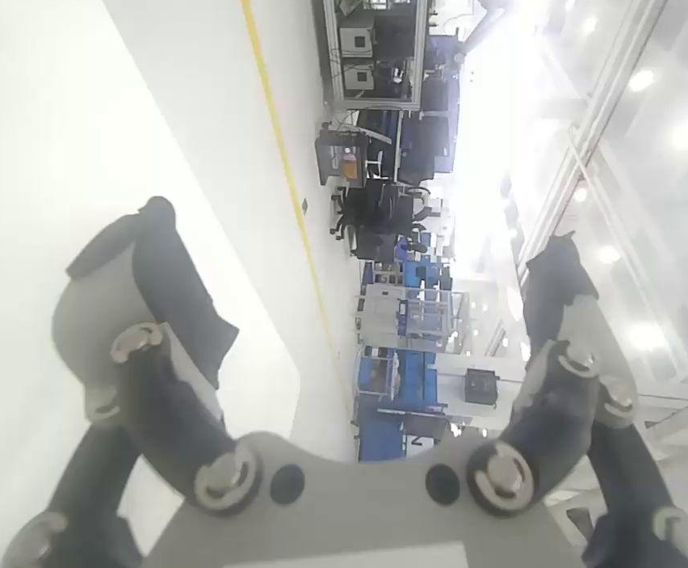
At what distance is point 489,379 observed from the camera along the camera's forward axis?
7246 mm

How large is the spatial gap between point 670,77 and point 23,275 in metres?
9.454

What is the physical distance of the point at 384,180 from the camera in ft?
14.168

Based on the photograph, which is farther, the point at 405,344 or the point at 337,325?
the point at 405,344

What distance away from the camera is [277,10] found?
2.034 meters

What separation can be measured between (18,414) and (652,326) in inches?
374.99

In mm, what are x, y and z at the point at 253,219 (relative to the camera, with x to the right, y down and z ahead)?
(-519, -405, 2137)

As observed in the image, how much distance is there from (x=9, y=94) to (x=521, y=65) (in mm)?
9426

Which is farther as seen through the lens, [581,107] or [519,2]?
[581,107]

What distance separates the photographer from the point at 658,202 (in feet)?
21.883

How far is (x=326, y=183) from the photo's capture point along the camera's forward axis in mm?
3424

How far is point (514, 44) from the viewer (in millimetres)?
6979

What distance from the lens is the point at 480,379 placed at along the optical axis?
7262 millimetres

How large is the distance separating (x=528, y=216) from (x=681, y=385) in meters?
4.378

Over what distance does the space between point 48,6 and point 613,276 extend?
10.062m

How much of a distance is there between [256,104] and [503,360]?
724.6 cm

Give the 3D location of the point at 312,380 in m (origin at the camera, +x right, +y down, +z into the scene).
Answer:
(-0.293, 0.923, 3.922)

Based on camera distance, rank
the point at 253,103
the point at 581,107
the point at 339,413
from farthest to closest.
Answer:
1. the point at 581,107
2. the point at 339,413
3. the point at 253,103

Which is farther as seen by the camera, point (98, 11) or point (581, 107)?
point (581, 107)

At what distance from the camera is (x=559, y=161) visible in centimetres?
801.4

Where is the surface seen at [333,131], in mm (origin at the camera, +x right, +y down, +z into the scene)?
(-87, -1411, 3101)

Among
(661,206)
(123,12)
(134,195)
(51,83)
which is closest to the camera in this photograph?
(51,83)

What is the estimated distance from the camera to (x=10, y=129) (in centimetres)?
23.5
